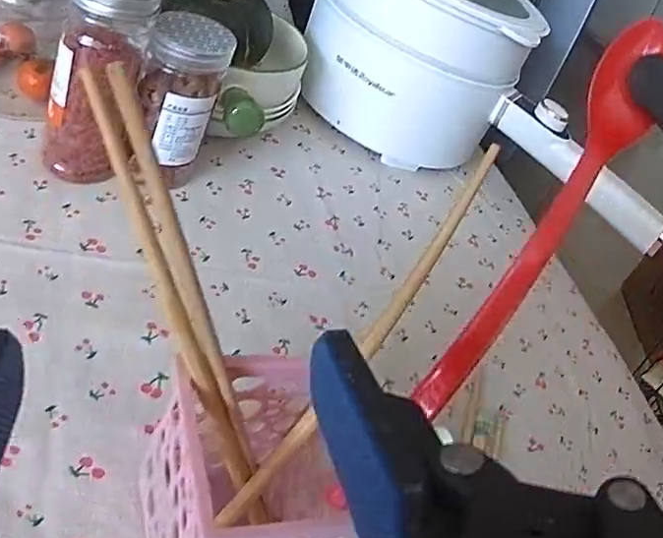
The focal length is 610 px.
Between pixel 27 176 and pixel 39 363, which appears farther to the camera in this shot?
pixel 27 176

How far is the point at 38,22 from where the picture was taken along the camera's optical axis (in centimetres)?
37.5

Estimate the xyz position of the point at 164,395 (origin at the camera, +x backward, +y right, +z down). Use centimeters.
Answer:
(-31.7, -8.8, 7.1)

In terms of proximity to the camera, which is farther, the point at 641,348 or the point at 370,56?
the point at 641,348

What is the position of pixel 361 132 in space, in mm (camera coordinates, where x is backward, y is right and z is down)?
(-554, 30, -125)

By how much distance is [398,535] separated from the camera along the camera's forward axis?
0.265 ft

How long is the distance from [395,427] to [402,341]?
1.081 ft

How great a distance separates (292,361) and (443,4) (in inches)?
13.49

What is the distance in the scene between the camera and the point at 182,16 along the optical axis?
376 mm

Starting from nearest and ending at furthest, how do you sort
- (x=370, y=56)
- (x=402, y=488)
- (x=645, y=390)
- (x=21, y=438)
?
(x=402, y=488) → (x=21, y=438) → (x=370, y=56) → (x=645, y=390)

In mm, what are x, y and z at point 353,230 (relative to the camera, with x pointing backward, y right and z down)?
(-488, 18, -30)

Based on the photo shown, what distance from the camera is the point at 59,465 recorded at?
26.1 cm

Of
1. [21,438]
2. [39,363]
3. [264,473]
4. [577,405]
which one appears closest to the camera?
[264,473]

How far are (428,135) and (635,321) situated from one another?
89.9cm

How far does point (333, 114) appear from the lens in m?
0.56

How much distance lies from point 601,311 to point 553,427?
2.838ft

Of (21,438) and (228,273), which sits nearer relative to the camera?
(21,438)

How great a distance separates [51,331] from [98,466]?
0.274 feet

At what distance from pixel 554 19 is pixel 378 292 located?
43.6cm

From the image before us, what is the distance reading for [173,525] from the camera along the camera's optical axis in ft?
0.72

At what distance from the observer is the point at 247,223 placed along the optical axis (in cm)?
44.0

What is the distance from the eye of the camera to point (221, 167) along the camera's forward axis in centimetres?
47.2

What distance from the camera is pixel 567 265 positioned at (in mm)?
1234
